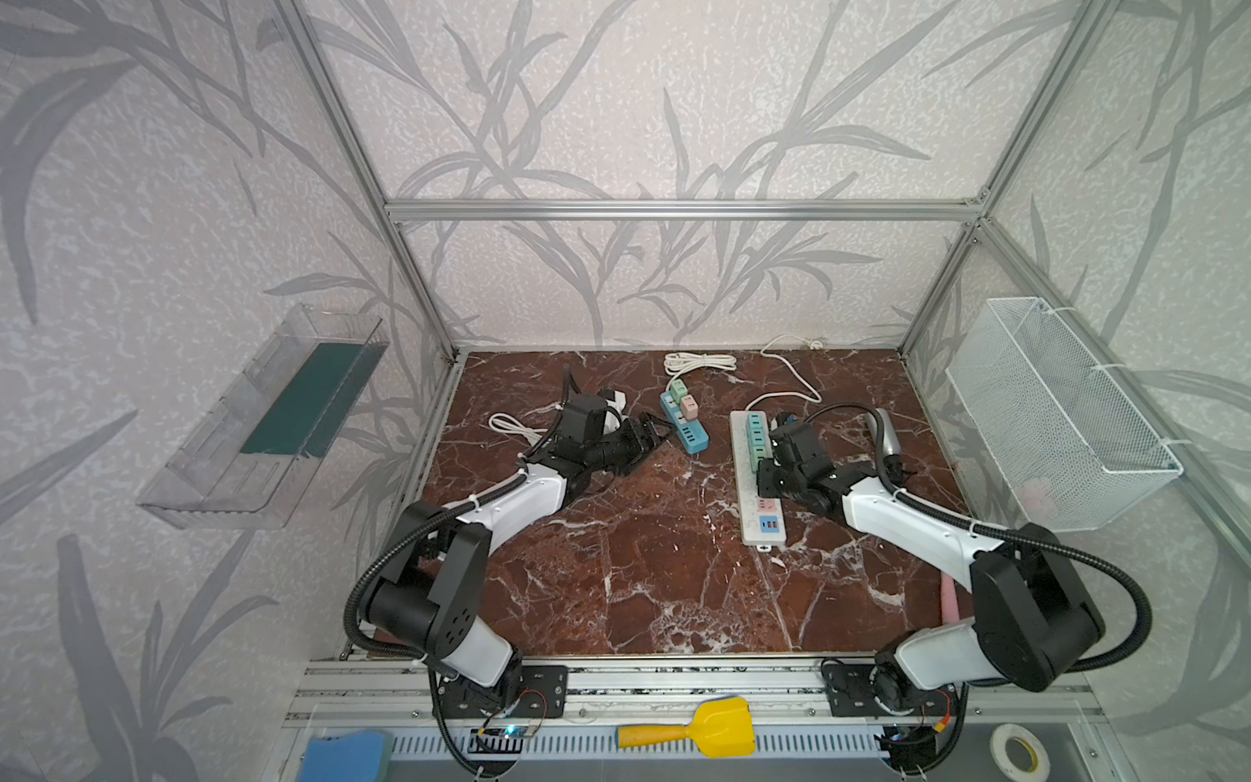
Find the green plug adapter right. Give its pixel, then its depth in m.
(679, 390), 1.064 m
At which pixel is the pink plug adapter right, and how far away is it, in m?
(689, 406), 1.036 m
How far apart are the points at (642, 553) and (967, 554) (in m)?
0.57
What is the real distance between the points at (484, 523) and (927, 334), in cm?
115.3
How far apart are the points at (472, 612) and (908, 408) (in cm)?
103.9
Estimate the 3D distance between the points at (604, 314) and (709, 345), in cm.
29.1
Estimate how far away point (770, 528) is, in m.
0.91
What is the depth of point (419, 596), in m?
0.46
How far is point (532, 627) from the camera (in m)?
0.82
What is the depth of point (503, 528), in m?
0.54
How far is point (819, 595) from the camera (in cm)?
85.8
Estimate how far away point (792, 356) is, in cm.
124.1
